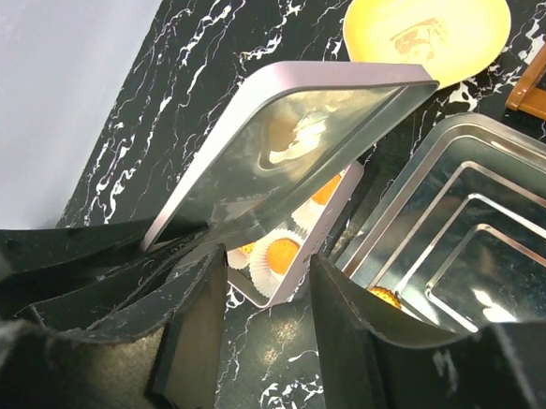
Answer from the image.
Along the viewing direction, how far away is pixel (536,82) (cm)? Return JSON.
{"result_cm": 32.4}
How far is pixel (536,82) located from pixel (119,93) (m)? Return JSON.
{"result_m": 0.586}
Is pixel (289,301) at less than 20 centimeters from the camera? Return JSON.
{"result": false}
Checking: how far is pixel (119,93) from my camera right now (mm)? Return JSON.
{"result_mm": 626}
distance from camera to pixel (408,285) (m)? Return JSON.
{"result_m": 0.373}
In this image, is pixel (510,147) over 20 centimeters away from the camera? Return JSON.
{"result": true}
